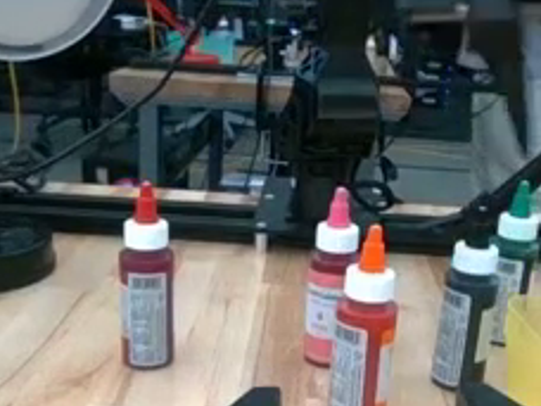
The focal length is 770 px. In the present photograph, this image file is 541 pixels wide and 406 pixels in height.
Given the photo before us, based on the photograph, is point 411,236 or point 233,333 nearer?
point 233,333

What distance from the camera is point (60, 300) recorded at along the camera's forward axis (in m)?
0.61

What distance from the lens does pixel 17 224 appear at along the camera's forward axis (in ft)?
2.27

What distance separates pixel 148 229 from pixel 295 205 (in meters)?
0.29

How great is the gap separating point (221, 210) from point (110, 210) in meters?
0.11

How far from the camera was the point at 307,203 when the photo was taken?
752 mm

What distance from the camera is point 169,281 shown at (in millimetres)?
494

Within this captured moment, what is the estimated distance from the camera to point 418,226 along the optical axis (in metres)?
0.77

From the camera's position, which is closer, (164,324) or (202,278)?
(164,324)

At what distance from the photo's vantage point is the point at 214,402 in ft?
1.52

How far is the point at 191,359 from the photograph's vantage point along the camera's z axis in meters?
0.52

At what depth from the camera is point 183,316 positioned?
0.59 m

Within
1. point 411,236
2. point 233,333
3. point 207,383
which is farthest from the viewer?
point 411,236

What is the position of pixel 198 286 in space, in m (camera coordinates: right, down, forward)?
(-0.060, 0.071, 0.649)

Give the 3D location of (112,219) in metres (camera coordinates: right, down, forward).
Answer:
(-0.157, 0.018, 0.779)

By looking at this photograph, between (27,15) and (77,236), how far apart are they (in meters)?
0.27

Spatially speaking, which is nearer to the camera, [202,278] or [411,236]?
[202,278]

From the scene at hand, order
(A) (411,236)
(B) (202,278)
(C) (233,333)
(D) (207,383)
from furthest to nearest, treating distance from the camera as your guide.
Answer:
(A) (411,236) → (B) (202,278) → (C) (233,333) → (D) (207,383)

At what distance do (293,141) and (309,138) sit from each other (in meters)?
0.04

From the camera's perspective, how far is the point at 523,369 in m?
0.42

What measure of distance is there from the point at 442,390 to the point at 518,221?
0.14 metres

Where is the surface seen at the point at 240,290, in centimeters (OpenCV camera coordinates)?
(-2.4, 7.4, 64.0)

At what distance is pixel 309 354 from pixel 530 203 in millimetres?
196
